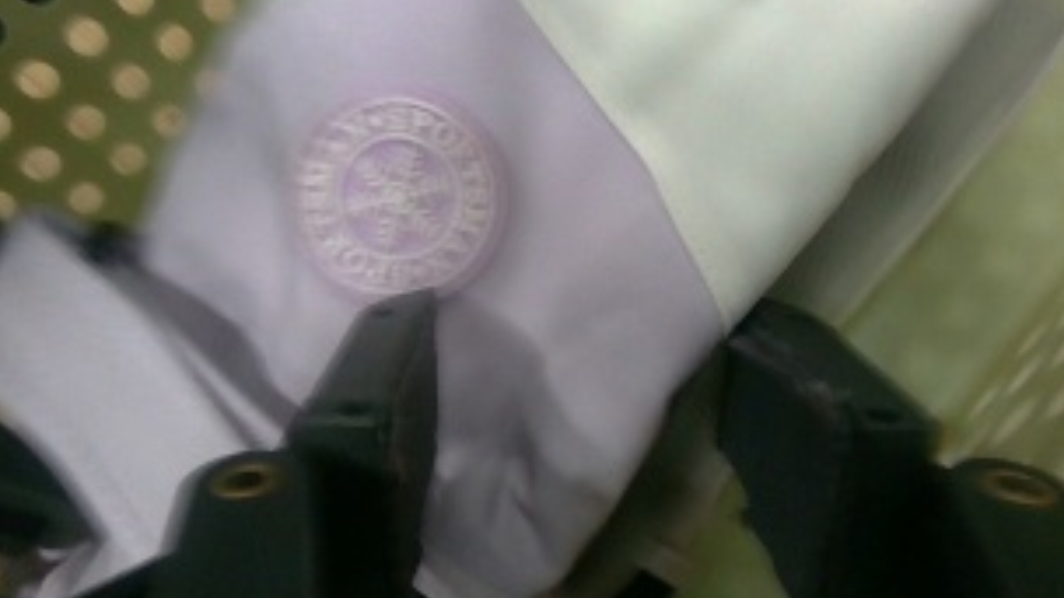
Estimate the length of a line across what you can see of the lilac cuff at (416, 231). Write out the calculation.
Real span ≈ 7.8 cm
Endpoints: (247, 26), (625, 485)
Span in pixels = √((625 - 247)² + (485 - 26)²) = 595 px
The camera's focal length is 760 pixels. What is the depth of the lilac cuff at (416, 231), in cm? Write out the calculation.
Distance from the camera = focal length × real span / span in pixels = 760 × 7.8 / 595 = 10.0 cm
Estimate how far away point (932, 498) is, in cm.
6.8
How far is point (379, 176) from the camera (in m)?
0.097
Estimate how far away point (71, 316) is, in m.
0.097
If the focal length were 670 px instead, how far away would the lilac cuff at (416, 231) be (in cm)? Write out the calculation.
Distance from the camera = focal length × real span / span in pixels = 670 × 7.8 / 595 = 8.8 cm
